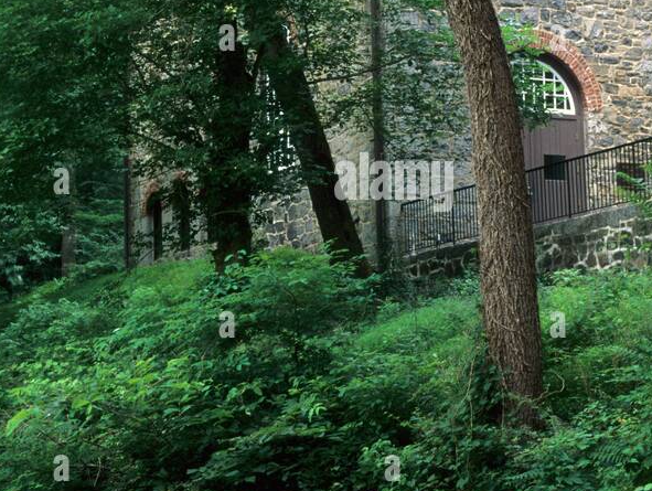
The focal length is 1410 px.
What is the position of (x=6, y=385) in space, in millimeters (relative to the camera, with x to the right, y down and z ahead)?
(-3630, 1592, 16192)

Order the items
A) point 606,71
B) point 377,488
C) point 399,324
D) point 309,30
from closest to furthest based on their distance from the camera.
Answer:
point 377,488
point 399,324
point 309,30
point 606,71

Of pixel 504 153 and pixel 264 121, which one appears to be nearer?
pixel 504 153

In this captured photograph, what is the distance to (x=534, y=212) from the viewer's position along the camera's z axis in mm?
20374

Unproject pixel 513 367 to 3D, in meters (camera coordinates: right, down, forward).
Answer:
(1.62, 1.06, 12.07)

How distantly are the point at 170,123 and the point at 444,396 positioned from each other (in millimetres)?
6764

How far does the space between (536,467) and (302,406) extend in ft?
8.16

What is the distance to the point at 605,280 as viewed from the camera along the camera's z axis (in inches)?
605

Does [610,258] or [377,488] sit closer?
[377,488]

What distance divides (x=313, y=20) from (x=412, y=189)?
378cm

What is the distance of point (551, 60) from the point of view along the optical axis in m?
22.7

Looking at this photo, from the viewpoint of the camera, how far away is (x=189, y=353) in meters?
14.0

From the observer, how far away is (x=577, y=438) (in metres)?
11.2

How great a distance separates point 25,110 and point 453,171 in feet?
22.0

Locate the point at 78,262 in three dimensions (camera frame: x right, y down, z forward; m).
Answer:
(-5.56, 0.37, 32.03)

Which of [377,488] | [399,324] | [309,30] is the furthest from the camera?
[309,30]

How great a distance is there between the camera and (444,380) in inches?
490

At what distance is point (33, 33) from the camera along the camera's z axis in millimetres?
17581

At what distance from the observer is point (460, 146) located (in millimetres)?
21321

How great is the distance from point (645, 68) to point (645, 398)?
1288cm

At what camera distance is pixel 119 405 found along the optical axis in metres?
13.0

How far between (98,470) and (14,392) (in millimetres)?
1134

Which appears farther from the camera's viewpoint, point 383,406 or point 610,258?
point 610,258
